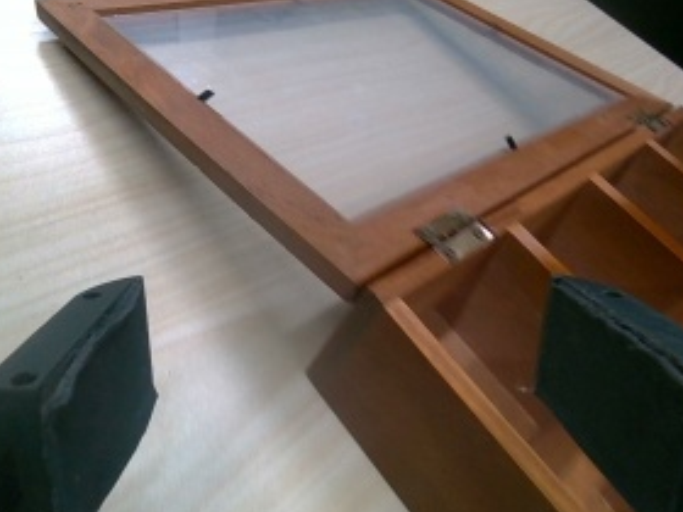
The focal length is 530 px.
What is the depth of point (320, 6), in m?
0.328
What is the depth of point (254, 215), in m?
0.160
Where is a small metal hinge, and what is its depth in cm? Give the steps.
Pixel: (454, 232)
Edge pixels: (444, 216), (467, 254)
Span in pixels = √((467 - 444)² + (254 - 216)²) = 44 px
Physical span ≈ 1.4 cm
Distance from the camera = focal length × physical span / span in pixels = 530 × 1.4 / 44 = 16.9 cm
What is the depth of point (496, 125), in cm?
30.6
